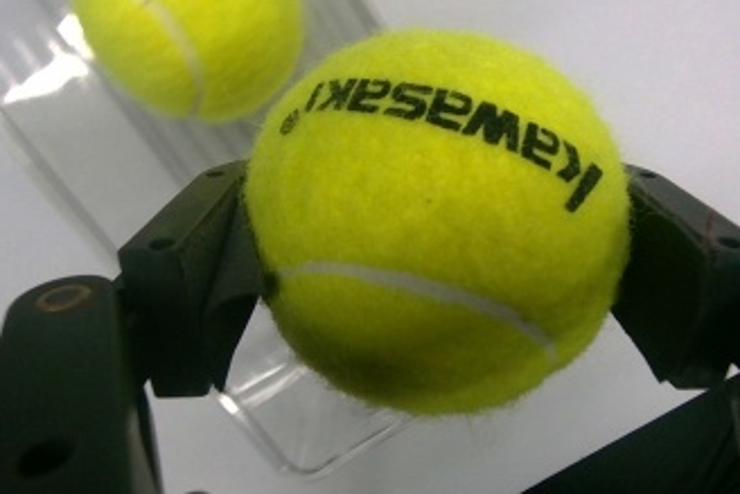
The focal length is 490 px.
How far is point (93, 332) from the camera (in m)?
0.06
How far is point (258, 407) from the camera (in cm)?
22.8
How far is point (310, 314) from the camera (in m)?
0.08
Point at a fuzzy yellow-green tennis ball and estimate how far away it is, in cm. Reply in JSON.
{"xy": [438, 197], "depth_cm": 6.8}
